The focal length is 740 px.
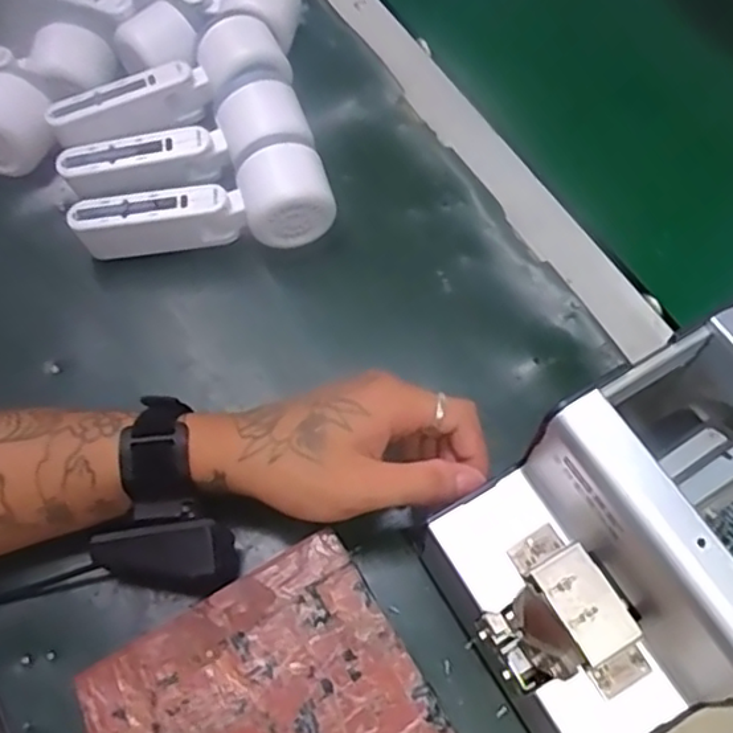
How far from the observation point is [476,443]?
0.388m

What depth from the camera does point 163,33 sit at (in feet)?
1.681

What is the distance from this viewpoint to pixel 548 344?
0.466m

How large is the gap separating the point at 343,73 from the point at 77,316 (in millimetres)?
269

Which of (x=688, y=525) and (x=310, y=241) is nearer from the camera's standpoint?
(x=688, y=525)

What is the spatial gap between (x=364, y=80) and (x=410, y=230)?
0.451ft

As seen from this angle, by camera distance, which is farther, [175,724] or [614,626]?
[175,724]

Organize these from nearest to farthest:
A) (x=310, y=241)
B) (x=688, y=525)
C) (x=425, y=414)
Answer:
(x=688, y=525), (x=425, y=414), (x=310, y=241)

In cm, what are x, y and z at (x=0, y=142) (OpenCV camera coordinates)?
(-24.7, -15.2, 50.3)

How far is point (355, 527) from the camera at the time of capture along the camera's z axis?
16.79 inches

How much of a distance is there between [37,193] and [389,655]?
39.0cm

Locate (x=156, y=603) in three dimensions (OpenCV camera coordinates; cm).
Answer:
(-11.5, 13.0, 40.7)

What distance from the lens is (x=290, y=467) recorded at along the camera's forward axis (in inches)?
14.59

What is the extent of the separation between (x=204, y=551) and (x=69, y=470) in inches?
3.13

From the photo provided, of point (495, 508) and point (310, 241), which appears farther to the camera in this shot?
point (310, 241)

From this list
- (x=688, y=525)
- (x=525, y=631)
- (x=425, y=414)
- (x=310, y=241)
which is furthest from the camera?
(x=310, y=241)

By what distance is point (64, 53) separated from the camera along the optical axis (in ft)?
1.703

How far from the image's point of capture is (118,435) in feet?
1.258

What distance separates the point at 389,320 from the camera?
48.4 cm

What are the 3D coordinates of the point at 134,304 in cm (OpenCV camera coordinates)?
(-15.0, -4.0, 48.1)

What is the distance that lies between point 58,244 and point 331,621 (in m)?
0.308

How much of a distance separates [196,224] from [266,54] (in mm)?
128

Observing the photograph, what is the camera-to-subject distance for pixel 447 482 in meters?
0.373
